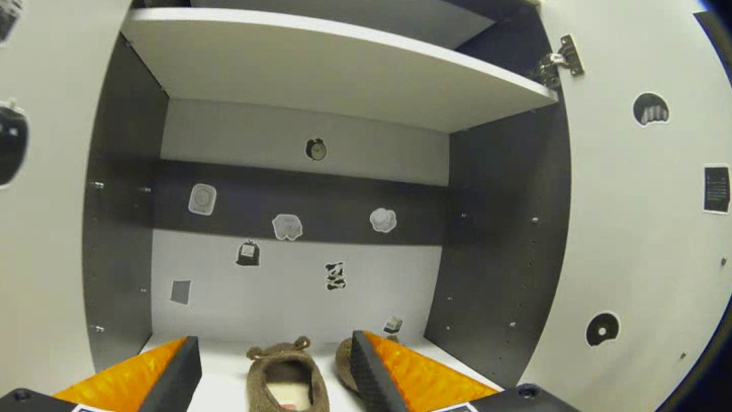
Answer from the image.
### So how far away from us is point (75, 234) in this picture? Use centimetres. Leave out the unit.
15.7

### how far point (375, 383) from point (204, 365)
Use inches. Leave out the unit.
16.5

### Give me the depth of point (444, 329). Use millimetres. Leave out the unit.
566

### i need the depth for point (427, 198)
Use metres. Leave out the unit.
0.593

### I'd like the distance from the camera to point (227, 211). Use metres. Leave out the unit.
0.466

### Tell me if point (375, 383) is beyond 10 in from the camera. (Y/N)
N.

